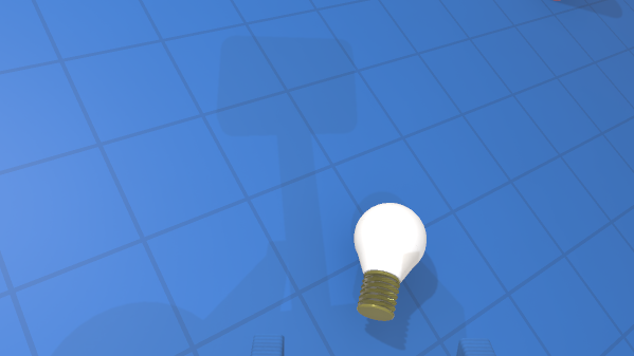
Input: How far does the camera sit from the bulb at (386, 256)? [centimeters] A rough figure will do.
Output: 21
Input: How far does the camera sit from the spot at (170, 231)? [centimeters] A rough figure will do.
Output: 22
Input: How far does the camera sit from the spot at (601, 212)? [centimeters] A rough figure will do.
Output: 31
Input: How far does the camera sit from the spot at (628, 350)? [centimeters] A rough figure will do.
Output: 26
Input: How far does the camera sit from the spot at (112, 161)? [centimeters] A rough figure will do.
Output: 22
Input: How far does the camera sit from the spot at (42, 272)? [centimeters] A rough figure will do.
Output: 19
